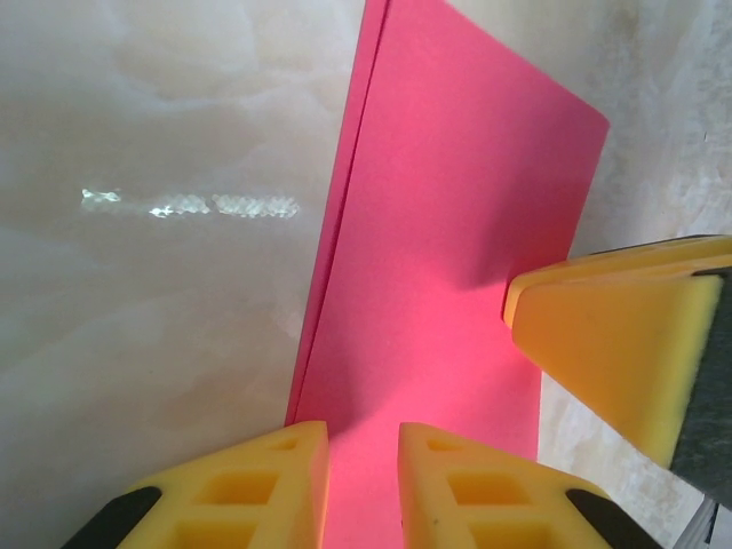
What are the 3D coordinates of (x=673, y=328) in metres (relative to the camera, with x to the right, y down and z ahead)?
(0.047, 0.008, 0.067)

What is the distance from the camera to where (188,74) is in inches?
2.51

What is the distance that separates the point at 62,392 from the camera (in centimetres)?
6.1

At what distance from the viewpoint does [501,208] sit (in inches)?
4.73

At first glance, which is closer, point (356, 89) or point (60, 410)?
point (60, 410)

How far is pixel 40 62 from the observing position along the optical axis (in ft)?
0.174

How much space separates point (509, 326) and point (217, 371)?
0.085 m

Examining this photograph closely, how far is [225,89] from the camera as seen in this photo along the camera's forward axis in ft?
0.222

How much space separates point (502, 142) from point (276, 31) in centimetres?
6.6

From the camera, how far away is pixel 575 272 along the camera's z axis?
0.367 feet

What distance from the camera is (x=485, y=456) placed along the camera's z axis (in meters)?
0.073

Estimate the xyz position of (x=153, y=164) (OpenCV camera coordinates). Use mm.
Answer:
(-29, -16, 63)

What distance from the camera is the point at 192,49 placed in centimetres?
6.3

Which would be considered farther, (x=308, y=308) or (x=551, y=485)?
(x=308, y=308)

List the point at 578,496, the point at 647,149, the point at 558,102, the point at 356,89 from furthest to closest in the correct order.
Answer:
the point at 647,149
the point at 558,102
the point at 356,89
the point at 578,496

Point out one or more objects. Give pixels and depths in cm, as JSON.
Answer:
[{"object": "paper", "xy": [458, 229], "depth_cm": 11.0}]

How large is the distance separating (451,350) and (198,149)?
7.9 cm

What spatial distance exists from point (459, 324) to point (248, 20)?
0.083 metres
